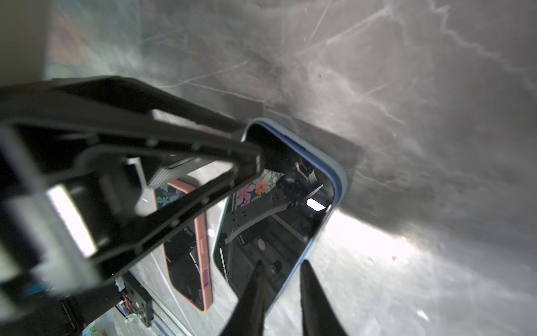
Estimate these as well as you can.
Prompt: In the wrist view, how should the gripper be shifted to sit in line with the pale grey-blue phone case seen at (341, 177)?
Response: right: 1.4 inches, up: 1.3 inches

Prompt: What is the forward (approach-axis) distance from the jaw tips to the pink case seen at (200, 232)?
Response: 3.1 inches

Prompt: How far must I translate sideways so my jaws align with the pink case seen at (200, 232)?
Response: left: 3.1 inches

Prompt: Is the gripper going to be short of the pale grey-blue phone case seen at (341, 177) even after moving 0.6 inches in the direction it points?
Response: yes

